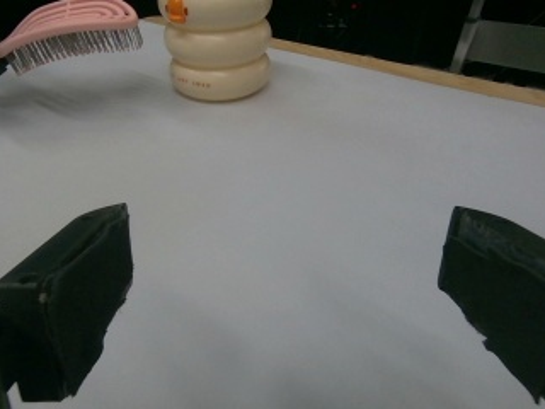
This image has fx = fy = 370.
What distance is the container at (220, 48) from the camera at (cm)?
It's about 31.8 cm away.
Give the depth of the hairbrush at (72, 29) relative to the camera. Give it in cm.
About 27.5 cm.
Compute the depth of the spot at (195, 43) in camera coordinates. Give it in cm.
Somewhere near 31.5 cm.
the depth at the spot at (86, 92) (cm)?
About 37.3 cm from the camera.
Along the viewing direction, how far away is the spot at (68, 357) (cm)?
It's 6.3 cm away.
